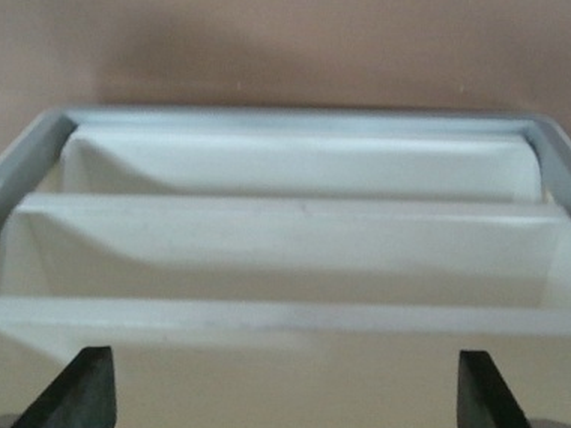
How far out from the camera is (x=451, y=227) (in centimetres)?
25.9

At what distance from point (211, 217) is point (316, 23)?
0.118 meters

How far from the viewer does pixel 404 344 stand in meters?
0.205

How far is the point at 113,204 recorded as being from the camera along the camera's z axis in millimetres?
273

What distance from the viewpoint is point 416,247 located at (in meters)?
0.266

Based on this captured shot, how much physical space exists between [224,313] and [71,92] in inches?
7.76

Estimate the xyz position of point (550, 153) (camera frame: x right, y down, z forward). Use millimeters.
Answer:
(137, -31, 289)

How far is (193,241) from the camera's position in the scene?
0.909 ft

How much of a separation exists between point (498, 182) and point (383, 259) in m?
0.091

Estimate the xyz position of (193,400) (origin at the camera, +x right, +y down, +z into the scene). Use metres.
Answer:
(-0.034, 0.069, 0.226)

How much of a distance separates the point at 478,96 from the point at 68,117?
0.229 m

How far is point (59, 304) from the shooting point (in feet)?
0.717

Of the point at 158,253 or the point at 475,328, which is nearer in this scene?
the point at 475,328

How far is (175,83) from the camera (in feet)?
1.087

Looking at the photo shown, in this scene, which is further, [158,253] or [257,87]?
[257,87]

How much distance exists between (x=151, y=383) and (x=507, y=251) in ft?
0.530

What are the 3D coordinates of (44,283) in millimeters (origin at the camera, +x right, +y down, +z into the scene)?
(-112, 32, 283)

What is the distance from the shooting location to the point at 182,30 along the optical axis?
12.29 inches

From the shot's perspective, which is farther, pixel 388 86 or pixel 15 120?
pixel 15 120

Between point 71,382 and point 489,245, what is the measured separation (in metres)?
0.190

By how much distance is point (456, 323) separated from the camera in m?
0.205

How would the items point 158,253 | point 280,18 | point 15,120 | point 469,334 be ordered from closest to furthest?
1. point 469,334
2. point 158,253
3. point 280,18
4. point 15,120

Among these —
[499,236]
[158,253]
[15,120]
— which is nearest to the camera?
[499,236]
